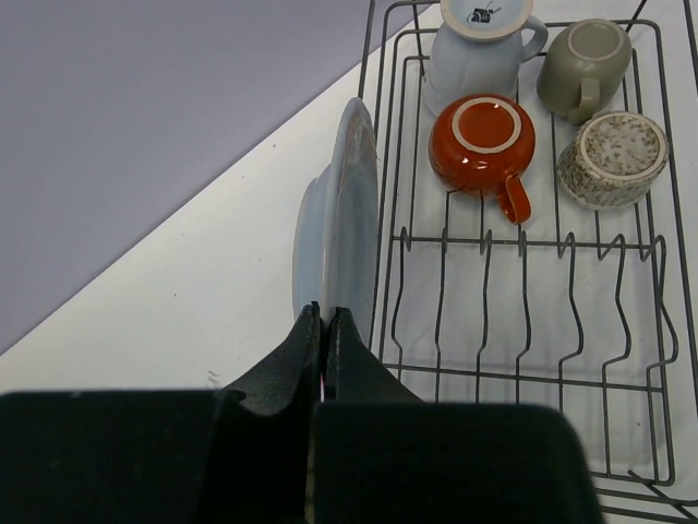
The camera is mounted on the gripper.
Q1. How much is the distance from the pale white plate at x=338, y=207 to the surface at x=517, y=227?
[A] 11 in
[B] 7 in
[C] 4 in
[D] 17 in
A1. A

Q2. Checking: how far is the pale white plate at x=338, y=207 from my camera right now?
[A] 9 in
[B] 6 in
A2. B

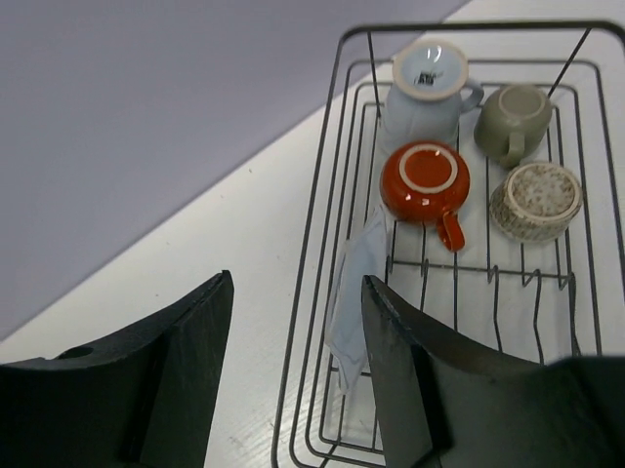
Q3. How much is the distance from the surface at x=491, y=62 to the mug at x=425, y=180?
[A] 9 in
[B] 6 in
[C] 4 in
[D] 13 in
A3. A

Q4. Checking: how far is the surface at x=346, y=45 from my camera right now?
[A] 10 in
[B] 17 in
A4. B

